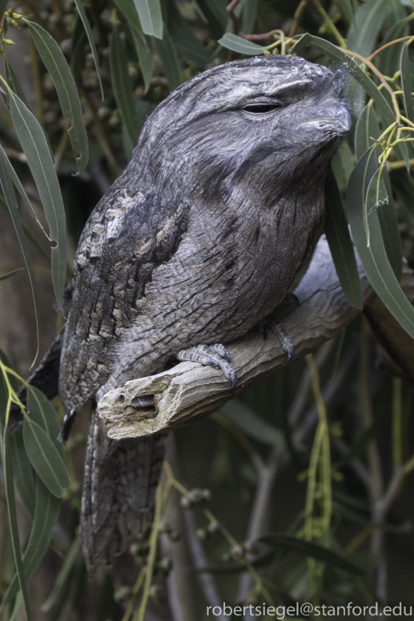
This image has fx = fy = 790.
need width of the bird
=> about 15.6 centimetres
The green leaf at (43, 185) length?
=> about 15.8 centimetres
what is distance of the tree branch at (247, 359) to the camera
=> about 63.8 centimetres
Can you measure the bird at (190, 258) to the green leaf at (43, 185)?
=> about 11.9 centimetres
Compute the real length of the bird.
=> about 40.5 centimetres
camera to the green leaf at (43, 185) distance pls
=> about 56.9 centimetres
